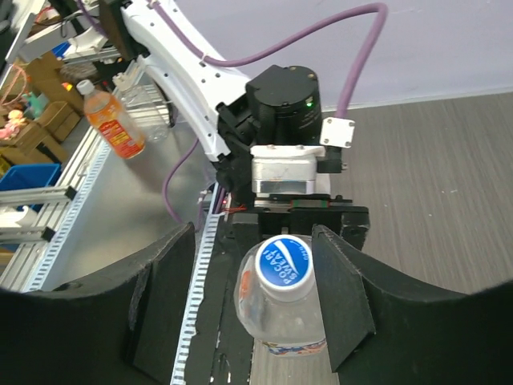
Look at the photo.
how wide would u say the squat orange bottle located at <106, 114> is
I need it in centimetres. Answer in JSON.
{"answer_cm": 7.6}
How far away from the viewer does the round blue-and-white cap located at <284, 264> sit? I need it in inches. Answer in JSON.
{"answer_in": 6.0}
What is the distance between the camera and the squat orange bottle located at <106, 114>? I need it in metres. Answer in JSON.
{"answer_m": 0.700}
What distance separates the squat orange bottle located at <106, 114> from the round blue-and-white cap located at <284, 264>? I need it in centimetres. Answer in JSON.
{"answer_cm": 68.4}
